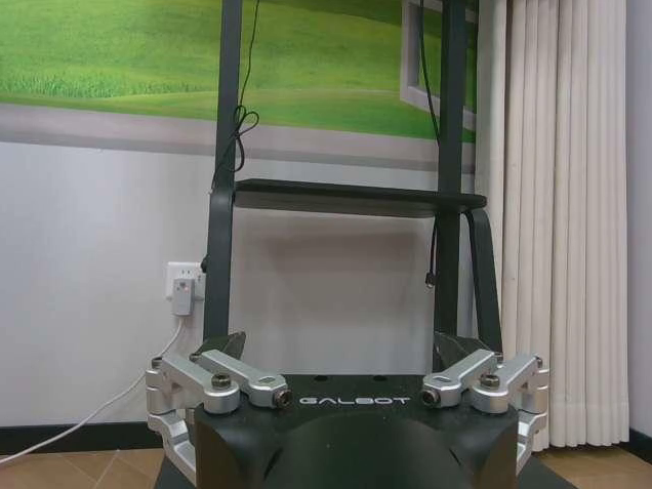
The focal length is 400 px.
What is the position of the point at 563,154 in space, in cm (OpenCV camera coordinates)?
(57.2, -21.7, 96.9)

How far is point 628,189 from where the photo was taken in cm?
102.0

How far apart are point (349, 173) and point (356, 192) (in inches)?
12.64

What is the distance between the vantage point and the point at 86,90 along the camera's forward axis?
0.900m

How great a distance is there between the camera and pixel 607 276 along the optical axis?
97.9 cm

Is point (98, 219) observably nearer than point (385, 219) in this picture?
Yes

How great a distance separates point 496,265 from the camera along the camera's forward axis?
0.944 meters

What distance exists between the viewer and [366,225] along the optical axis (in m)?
1.021

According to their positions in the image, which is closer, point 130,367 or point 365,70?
point 130,367

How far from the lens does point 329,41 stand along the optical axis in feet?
3.306

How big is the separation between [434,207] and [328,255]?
0.305 metres

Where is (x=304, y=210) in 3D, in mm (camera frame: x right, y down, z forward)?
(-47, -75, 898)

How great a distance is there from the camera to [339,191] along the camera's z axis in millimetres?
701

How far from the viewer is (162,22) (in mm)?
933

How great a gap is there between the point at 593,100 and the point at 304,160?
2.363ft

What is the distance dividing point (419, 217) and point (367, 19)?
1.725 ft

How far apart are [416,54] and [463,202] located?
50.4 centimetres

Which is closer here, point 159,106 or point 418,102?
point 159,106

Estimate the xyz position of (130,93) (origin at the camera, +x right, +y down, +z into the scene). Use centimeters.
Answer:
(-45.0, -34.8, 91.8)

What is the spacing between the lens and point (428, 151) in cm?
105.4

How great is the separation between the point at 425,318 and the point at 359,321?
181 mm
